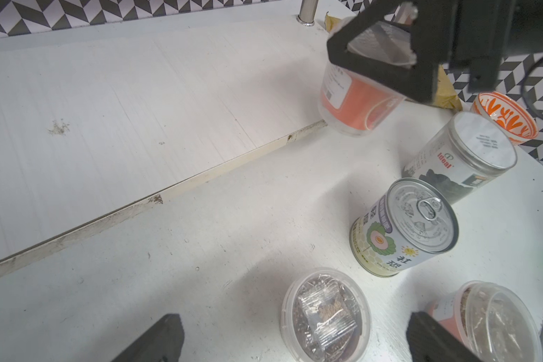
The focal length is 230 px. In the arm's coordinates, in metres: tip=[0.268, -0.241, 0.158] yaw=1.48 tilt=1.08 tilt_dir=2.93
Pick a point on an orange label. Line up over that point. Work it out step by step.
Orange label: pixel (357, 97)
Spot straight below the gripper: (249, 339)
Gap right in the picture ≈ 0.067 m
Gap up in the picture ≈ 0.162 m
Picture right, in the arm's axes = (cos(yaw), sin(yaw)) = (cos(1.48), sin(1.48)) = (0.091, 0.996)
Picture up, in the arm's axes = (-sin(yaw), cos(yaw)) = (-0.996, 0.091)
Move = gap right * picture right + gap up * picture up = 0.067 * (0.091, 0.996) + 0.162 * (-0.996, 0.091) = (-0.155, 0.081) m
Goal = tip + move = (0.268, -0.241) + (-0.155, 0.081) = (0.113, -0.160) m
Distance to move = sqrt((-0.155)^2 + 0.081^2) = 0.175 m
Lined up already (within 0.02 m)? 0.175 >= 0.02, so no
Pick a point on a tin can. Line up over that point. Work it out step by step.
Tin can: pixel (405, 229)
Spot straight below the gripper: (249, 339)
Gap right in the picture ≈ 0.125 m
Gap up in the picture ≈ 0.077 m
Picture right, in the arm's axes = (cos(yaw), sin(yaw)) = (cos(1.48), sin(1.48)) = (0.091, 0.996)
Picture up, in the arm's axes = (-sin(yaw), cos(yaw)) = (-0.996, 0.091)
Move = gap right * picture right + gap up * picture up = 0.125 * (0.091, 0.996) + 0.077 * (-0.996, 0.091) = (-0.065, 0.132) m
Goal = tip + move = (0.268, -0.241) + (-0.065, 0.132) = (0.203, -0.109) m
Distance to move = sqrt((-0.065)^2 + 0.132^2) = 0.147 m
Lined up already (within 0.02 m)? 0.147 >= 0.02, so no
